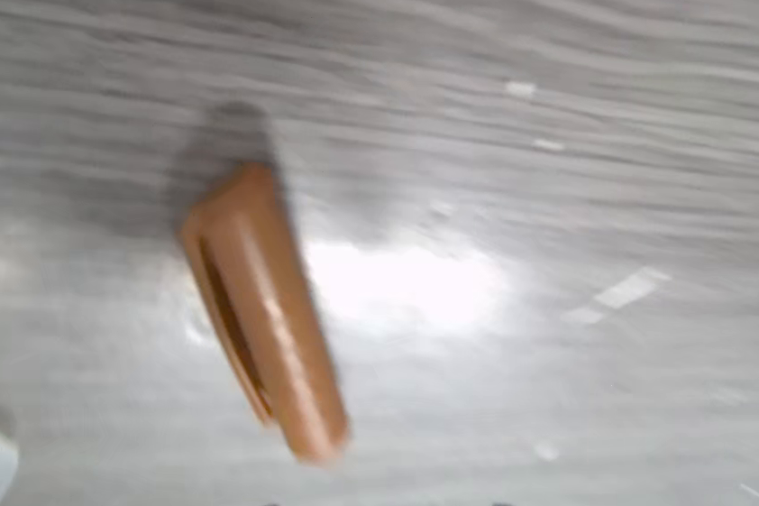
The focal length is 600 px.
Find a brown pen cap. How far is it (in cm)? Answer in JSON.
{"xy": [264, 311], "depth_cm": 9.8}
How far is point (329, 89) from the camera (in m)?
0.096
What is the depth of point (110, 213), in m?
0.097
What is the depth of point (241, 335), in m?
0.108
